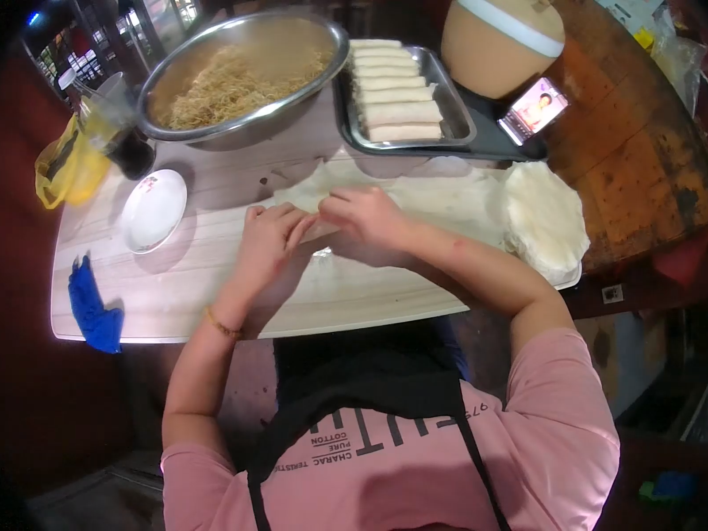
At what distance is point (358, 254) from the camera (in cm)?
39.4

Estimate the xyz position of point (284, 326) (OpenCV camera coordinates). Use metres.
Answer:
(-0.097, 0.086, 0.367)

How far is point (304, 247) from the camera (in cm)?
36.3

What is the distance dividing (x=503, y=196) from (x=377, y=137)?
0.230m

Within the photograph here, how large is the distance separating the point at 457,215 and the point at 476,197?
60 mm

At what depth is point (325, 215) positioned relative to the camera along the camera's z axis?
345 mm

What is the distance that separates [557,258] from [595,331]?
1.491 m

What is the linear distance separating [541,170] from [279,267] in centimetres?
49.6

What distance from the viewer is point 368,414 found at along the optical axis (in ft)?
0.754

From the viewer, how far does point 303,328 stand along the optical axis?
1.216 feet

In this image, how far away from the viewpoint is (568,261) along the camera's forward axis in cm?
36.4

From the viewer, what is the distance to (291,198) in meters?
0.405

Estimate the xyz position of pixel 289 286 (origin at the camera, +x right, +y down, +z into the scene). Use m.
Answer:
(-0.090, 0.029, 0.369)

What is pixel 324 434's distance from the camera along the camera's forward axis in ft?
0.705

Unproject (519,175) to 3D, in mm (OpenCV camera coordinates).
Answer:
(290, -160, 395)

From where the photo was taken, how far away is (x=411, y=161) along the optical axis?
1.421 feet

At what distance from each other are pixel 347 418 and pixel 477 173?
1.463 ft

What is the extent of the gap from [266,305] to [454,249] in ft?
0.849
